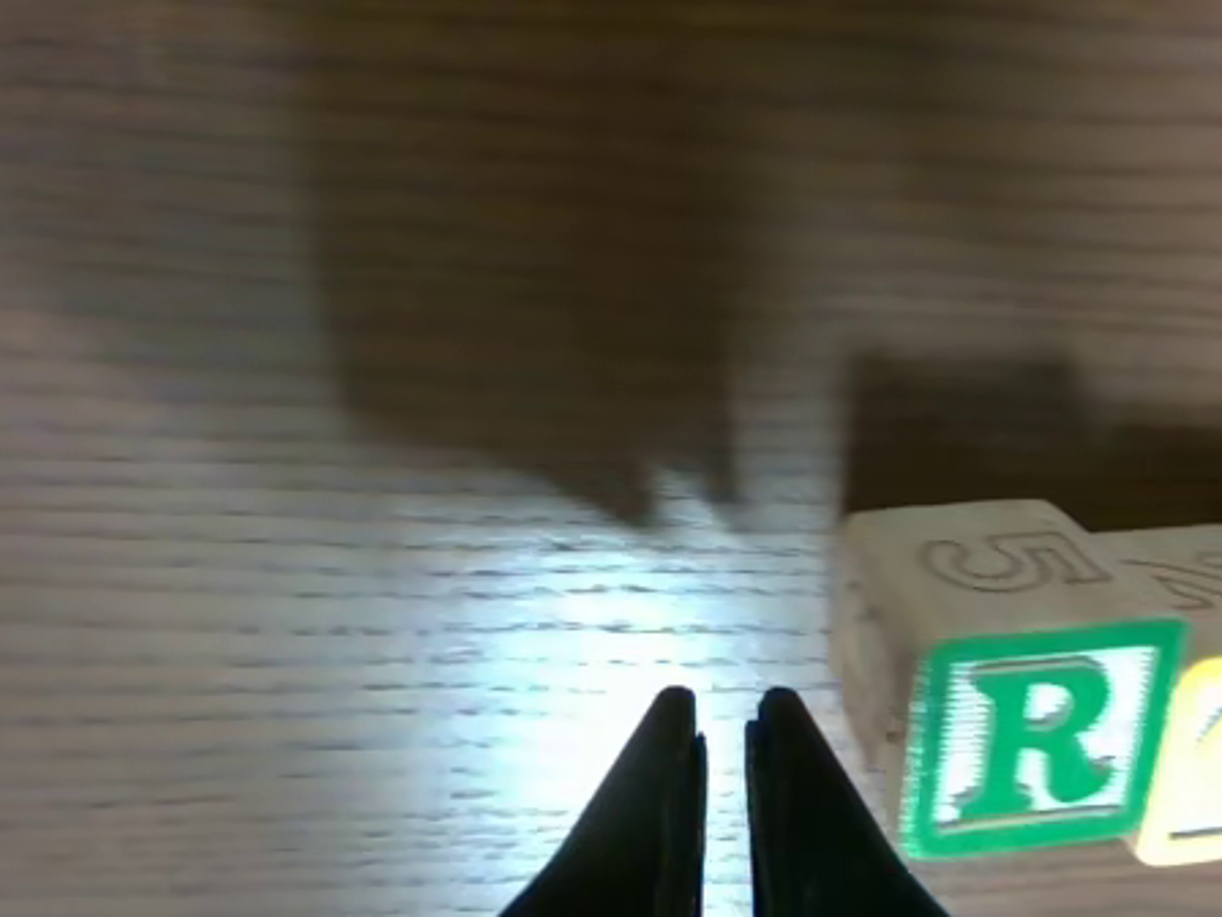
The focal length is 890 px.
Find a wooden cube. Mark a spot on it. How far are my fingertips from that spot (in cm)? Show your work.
Where the fingertips would meet: at (710, 740), depth: about 9.5 cm
Wooden cube: at (1005, 642), depth: about 9.1 cm
Ahead = object depth - fingertip depth = 9.1 - 9.5 = -0.4 cm
Right of the fingertips: about 3.0 cm
Down from the fingertips: about -1.1 cm
Total distance = sqrt(ahead^2 + right^2 + down^2) = sqrt((-0.4)^2 + 3.0^2 + (-1.1)^2) = 3.2 cm
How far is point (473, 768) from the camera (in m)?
0.121
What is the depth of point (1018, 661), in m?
0.092
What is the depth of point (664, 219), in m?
0.100
